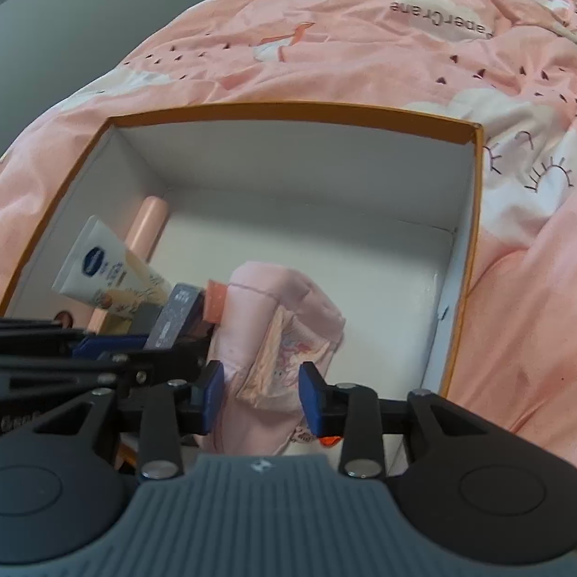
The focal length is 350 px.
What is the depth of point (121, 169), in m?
0.30
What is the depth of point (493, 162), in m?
0.25
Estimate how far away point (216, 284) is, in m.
0.19
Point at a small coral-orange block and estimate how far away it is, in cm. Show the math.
Pixel: (216, 307)
Edge pixels: (209, 323), (218, 282)
Apparent size = √((218 − 209)² + (323 − 282)²) = 42 px
Real size ≈ 2.3 cm
Depth = focal length × real size ÷ apparent size = 350 × 2.3 ÷ 42 = 19.2 cm
